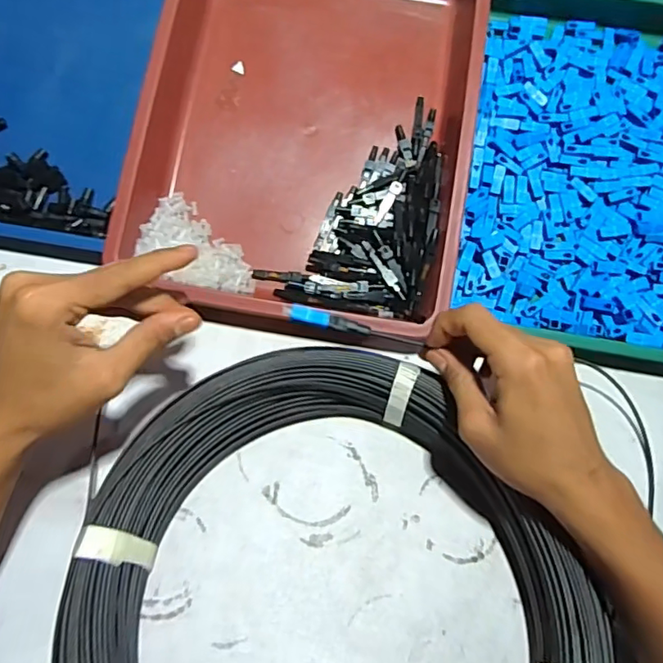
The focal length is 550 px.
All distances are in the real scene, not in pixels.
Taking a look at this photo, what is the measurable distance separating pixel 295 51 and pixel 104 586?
446 mm

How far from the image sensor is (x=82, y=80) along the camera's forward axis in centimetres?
48.7

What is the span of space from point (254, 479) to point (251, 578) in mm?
61

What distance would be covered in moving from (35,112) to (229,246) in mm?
224

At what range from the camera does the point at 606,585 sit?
0.318 m

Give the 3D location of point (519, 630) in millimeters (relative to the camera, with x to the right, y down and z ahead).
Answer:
(116, 184, 361)

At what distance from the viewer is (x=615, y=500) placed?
0.314m

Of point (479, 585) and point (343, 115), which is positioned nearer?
point (479, 585)

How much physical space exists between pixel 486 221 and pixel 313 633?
0.325m

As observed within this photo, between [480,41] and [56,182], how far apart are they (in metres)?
0.383

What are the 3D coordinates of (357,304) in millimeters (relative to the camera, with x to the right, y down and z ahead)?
(21, -24, 447)

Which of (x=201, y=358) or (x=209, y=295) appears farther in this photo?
(x=201, y=358)

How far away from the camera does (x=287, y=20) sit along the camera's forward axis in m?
0.492

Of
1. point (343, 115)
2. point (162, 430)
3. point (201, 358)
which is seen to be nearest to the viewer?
point (162, 430)

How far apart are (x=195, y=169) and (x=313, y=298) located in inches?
6.13

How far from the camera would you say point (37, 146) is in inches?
18.68

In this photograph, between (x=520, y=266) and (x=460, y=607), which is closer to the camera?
(x=460, y=607)

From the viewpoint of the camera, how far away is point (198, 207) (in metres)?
0.468

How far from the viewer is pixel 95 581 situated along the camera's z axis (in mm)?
302

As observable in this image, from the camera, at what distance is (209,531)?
37.1 centimetres

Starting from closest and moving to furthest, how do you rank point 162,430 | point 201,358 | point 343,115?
point 162,430
point 201,358
point 343,115

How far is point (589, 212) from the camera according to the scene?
463mm

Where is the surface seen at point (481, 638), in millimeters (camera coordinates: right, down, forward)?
(91, 186, 357)
